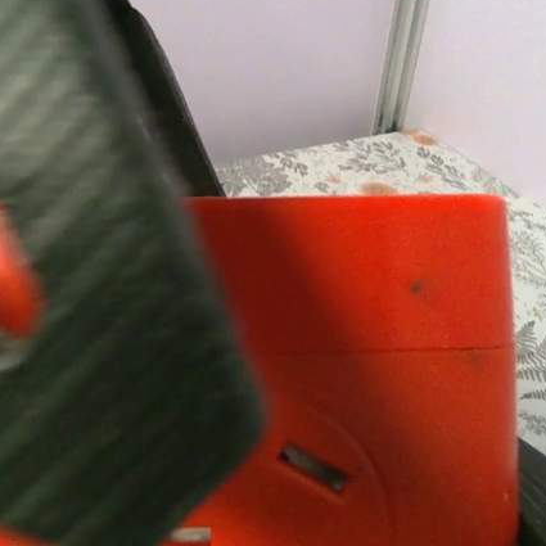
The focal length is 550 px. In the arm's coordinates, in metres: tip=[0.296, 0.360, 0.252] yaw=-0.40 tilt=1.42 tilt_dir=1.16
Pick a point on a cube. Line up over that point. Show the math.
Cube: at (373, 314)
Spot straight below the gripper: below the picture
Gap right in the picture ≈ 0.010 m
Gap up in the picture ≈ -0.019 m (measured in the arm's xy plane; from this camera angle, the point appears above the landing spot)
Picture right, in the arm's axes = (cos(yaw), sin(yaw)) = (cos(-0.40), sin(-0.40)) = (0.921, -0.389)
Picture up, in the arm's axes = (-sin(yaw), cos(yaw)) = (0.389, 0.921)
Move = gap right × picture right + gap up × picture up = 0.010 × (0.921, -0.389) + (-0.019) × (0.389, 0.921) = (0.002, -0.021) m
Goal = tip + move = (0.296, 0.360) + (0.002, -0.021) = (0.298, 0.339) m
Distance to move = √(0.002² + (-0.021)²) = 0.021 m
Lined up to begin with (within 0.02 m)? 0.021 ≥ 0.02, so no
